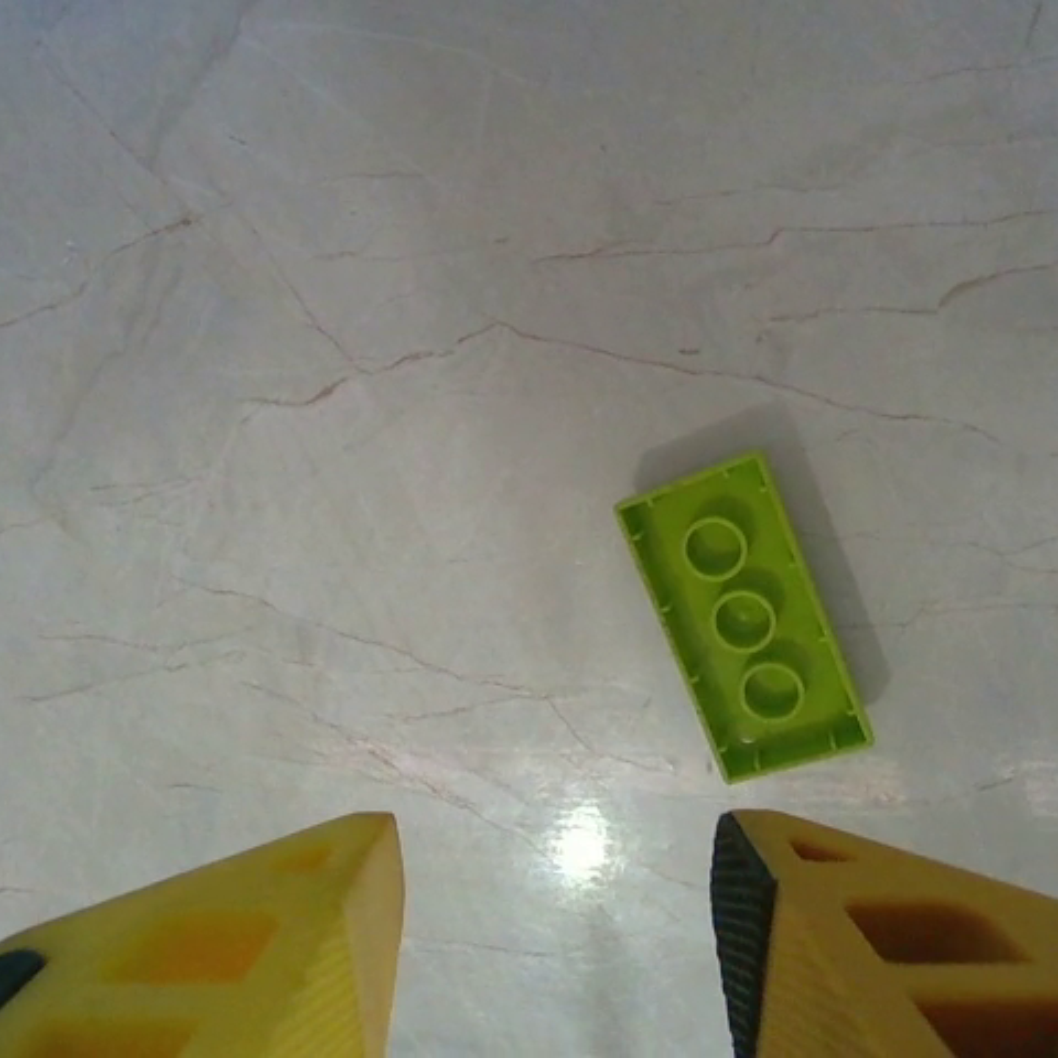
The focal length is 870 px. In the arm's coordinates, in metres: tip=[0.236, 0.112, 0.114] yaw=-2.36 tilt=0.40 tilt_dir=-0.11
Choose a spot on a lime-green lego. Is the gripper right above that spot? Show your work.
Lime-green lego: pixel (715, 545)
Where the gripper would land: (668, 637)
Gap right in the image ≈ 0.008 m
Gap up in the image ≈ 0.018 m
Image right, in the arm's axes = (cos(yaw), sin(yaw)) = (cos(-2.36), sin(-2.36)) = (-0.710, -0.704)
Image up, in the arm's axes = (-sin(yaw), cos(yaw)) = (0.704, -0.710)
Move = gap right · image right + gap up · image up = 0.008 · (-0.710, -0.704) + 0.018 · (0.704, -0.710) = (0.007, -0.018) m
New position = tip + move = (0.236, 0.112) + (0.007, -0.018) = (0.243, 0.094) m
Length of the move = √(0.007² + (-0.018)²) = 0.019 m
Lined up (within 0.02 m)? 0.019 < 0.02, so yes
